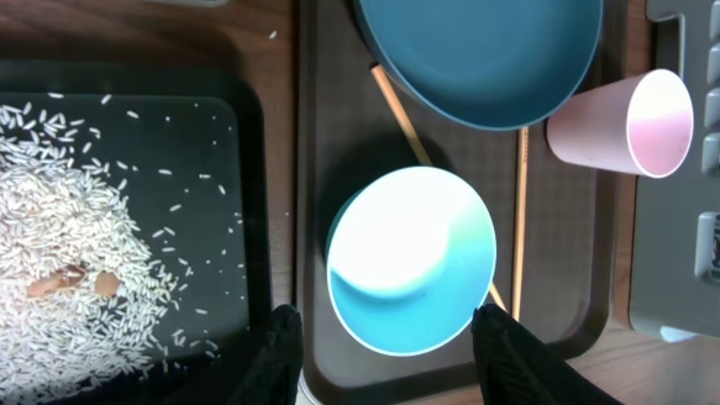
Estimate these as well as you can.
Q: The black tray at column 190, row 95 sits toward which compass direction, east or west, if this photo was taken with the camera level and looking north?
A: west
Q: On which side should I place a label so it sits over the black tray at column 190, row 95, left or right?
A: left
